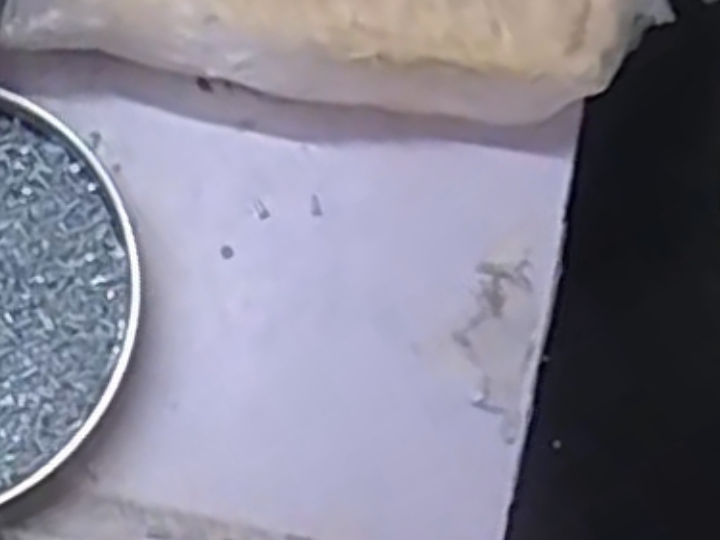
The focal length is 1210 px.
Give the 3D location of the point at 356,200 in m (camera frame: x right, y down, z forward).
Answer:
(-0.002, -0.023, 0.401)

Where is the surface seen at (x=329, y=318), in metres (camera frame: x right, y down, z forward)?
(-0.010, 0.015, 0.394)

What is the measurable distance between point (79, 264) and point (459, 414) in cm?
13.0

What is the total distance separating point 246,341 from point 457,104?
101 mm

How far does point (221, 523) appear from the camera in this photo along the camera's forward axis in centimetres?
37.8

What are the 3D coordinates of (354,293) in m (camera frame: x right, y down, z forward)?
(-0.002, 0.007, 0.396)

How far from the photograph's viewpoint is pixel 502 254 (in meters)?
0.403

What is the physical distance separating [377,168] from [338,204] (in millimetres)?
18

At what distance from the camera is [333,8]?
385 mm

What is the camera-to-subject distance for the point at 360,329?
15.52 inches

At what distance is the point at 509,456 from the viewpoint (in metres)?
0.389

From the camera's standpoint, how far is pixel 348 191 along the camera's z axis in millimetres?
402

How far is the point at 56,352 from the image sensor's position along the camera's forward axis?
1.209 ft

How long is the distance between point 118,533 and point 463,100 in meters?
0.174

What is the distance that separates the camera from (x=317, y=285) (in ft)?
1.296

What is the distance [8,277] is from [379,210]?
0.402ft

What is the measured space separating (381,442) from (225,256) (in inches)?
3.04

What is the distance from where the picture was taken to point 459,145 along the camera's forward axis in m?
0.407
